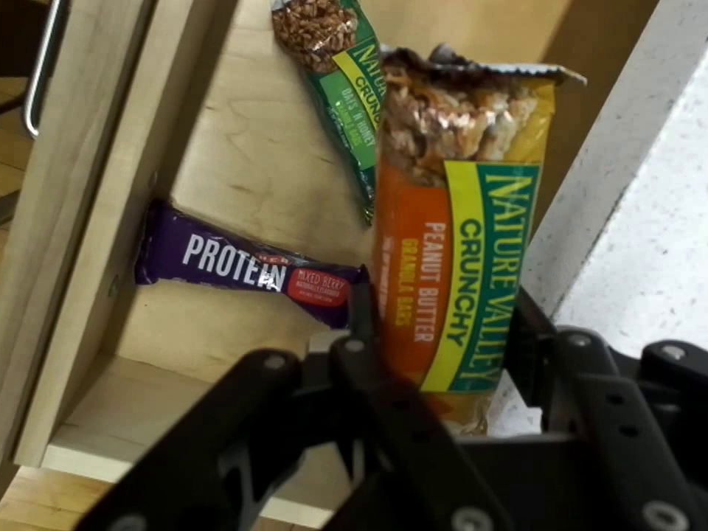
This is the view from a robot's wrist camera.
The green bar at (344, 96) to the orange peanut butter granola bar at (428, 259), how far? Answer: 16.6 centimetres
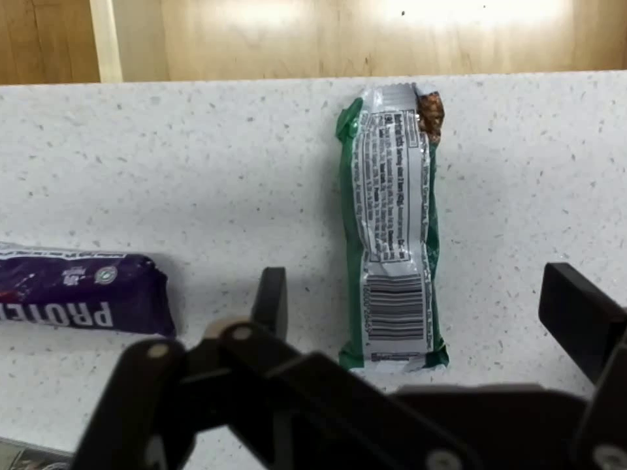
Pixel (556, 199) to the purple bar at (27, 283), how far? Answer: 24.5 centimetres
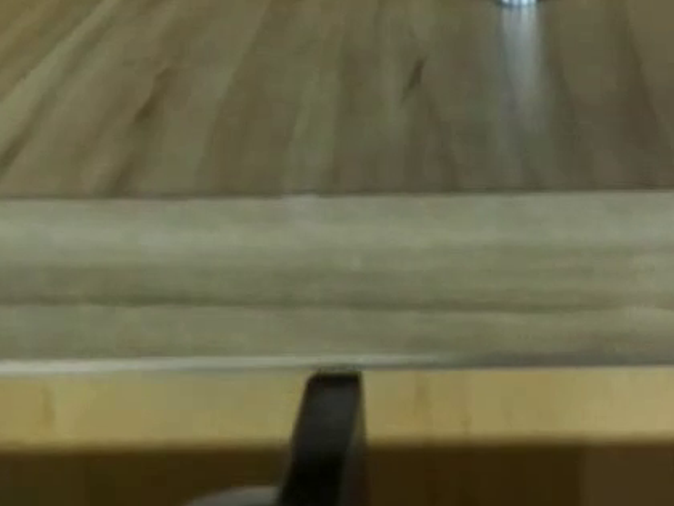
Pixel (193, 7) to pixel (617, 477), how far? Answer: 14.7 centimetres
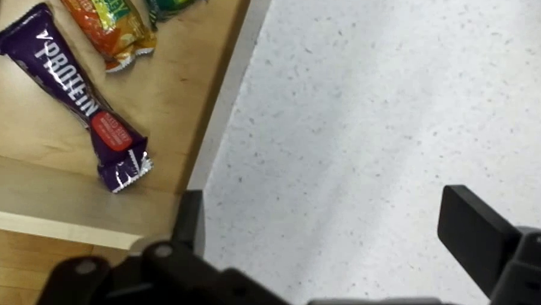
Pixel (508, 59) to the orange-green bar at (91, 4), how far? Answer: 27.5 centimetres
